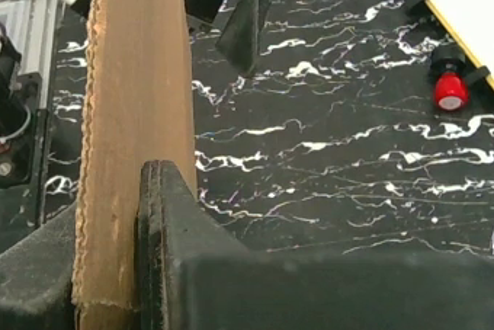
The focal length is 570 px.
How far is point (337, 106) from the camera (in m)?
0.718
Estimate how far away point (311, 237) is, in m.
0.617
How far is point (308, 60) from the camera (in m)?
0.776
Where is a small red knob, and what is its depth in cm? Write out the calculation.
Pixel: (451, 93)
Edge pixels: (451, 73), (451, 111)
Size in the image = 111 − 73 = 38 px
Physical size ≈ 4.5 cm
Distance from the camera = focal length × physical size / size in the image = 570 × 4.5 / 38 = 67.5 cm
